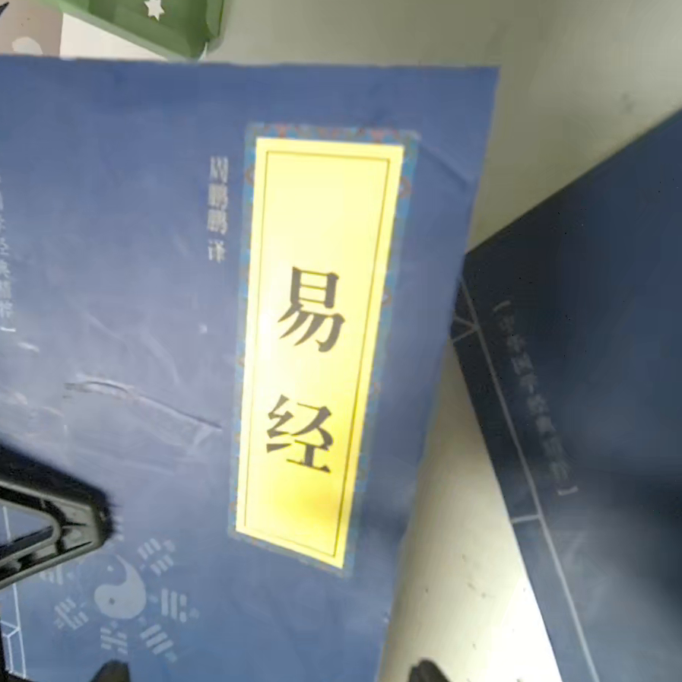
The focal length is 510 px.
Suppose the planner flips the frame vertically. Which side, right or left, holds the navy book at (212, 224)?
left
Which side of the navy book would you tap to send it away from the middle of the picture, right or left?
right
